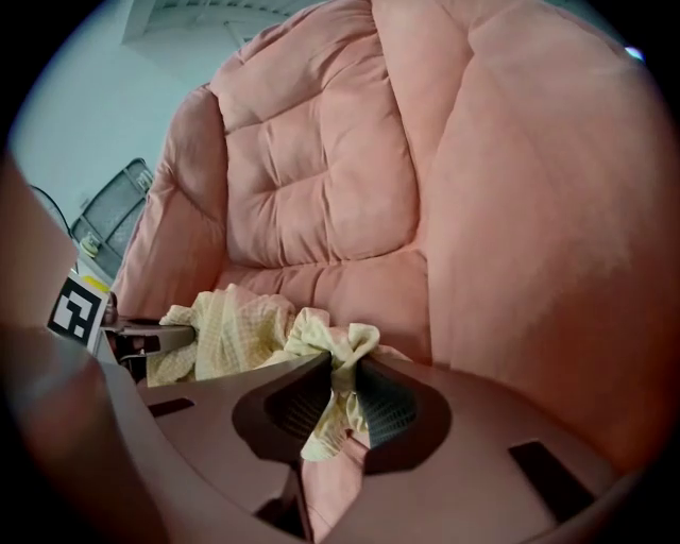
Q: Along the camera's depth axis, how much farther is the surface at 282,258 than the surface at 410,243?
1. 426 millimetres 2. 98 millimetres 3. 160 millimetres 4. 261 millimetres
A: 2
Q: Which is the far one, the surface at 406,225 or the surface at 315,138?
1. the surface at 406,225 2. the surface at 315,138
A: 2
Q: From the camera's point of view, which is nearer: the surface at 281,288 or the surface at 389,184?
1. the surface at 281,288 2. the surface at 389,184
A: 2
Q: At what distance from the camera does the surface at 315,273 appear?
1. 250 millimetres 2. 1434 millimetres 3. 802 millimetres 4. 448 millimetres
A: 1
